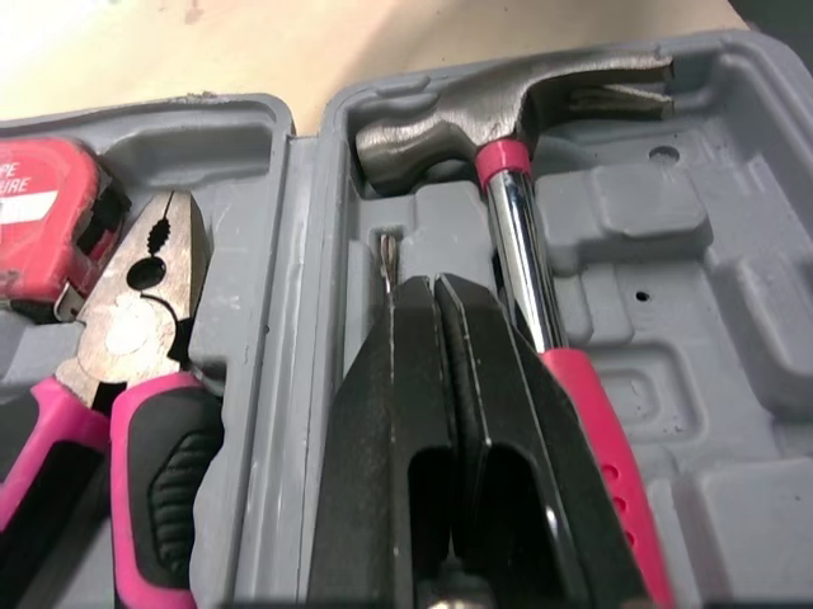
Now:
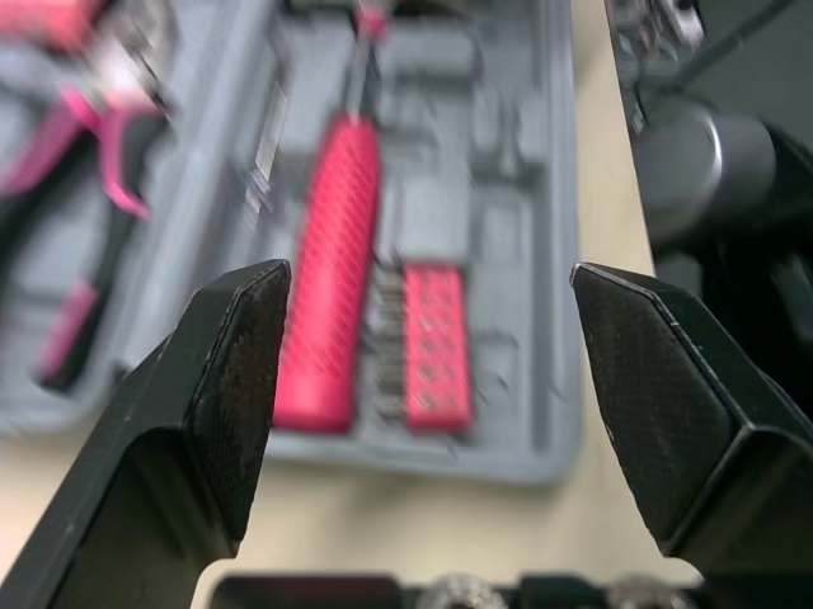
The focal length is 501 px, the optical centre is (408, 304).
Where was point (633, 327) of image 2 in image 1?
on the gripper
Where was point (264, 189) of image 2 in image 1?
hidden
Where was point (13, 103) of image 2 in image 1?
out of view
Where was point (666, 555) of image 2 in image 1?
on the gripper
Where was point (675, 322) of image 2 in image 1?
on the gripper
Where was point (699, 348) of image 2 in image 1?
on the gripper
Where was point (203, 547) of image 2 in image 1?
on the gripper
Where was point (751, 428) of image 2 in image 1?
on the gripper
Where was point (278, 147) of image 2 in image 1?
hidden
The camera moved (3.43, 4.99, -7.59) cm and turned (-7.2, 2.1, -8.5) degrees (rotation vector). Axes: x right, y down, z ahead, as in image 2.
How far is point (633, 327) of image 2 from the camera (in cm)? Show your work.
Same point in image 1: it moves with the camera, so can't triangulate
Estimated depth ≈ 7.5 cm
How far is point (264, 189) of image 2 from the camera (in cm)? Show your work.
Same point in image 1: hidden, so can't triangulate
Estimated depth ≈ 17.2 cm
